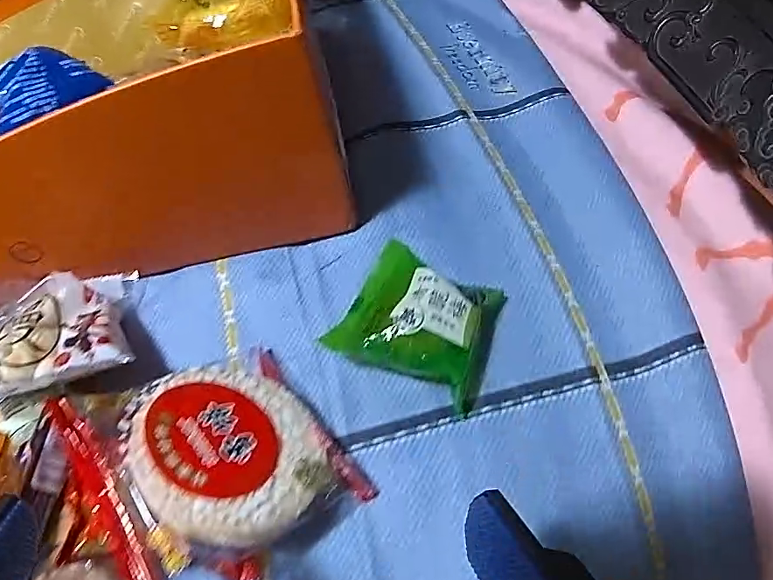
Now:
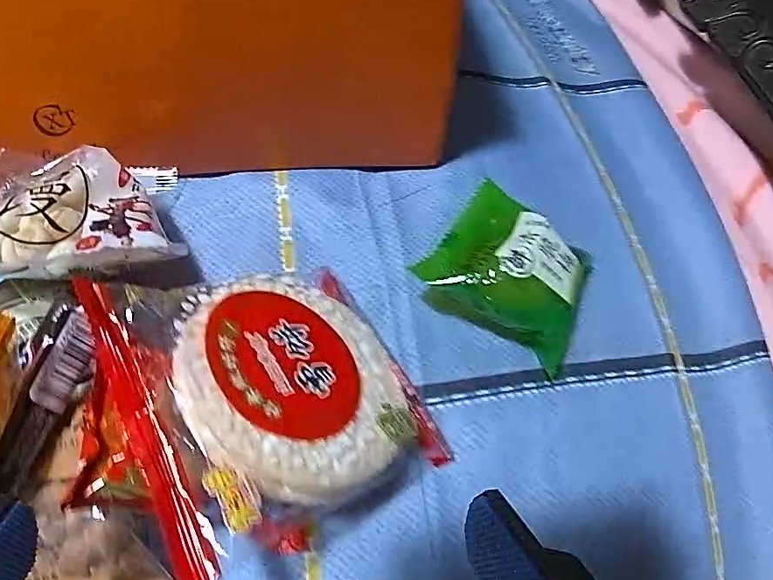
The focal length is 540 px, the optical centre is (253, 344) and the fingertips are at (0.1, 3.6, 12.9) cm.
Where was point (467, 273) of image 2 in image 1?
[371, 334]
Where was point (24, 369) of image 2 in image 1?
[26, 465]
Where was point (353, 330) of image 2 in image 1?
[276, 400]
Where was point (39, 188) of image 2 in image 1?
[21, 318]
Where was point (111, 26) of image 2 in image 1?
[49, 178]
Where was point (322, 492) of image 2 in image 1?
[247, 537]
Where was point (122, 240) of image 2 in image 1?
[86, 355]
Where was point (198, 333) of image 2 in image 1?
[140, 427]
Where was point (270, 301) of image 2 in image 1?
[200, 389]
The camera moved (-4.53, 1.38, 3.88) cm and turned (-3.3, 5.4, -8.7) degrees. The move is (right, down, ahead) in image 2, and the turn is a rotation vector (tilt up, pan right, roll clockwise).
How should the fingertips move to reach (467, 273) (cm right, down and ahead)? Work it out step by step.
In image 1: (371, 334)
Lens distortion: too large to triangulate
Depth by eye ≈ 16.5 cm
Right of the camera ≈ 7.0 cm
Down from the camera ≈ -2.3 cm
Offset = (right, down, depth) - fingertips = (7.0, -2.3, 16.5) - (0.1, 3.6, 12.9) = (6.9, -5.9, 3.6) cm
Between the fingers? no
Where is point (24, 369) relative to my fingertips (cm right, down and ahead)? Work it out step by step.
In image 1: (26, 465)
Lens distortion: too large to triangulate
Depth by eye ≈ 14.7 cm
Right of the camera ≈ -6.7 cm
Down from the camera ≈ 0.7 cm
Offset = (right, down, depth) - fingertips = (-6.7, 0.7, 14.7) - (0.1, 3.6, 12.9) = (-6.8, -2.9, 1.8) cm
Between the fingers? no
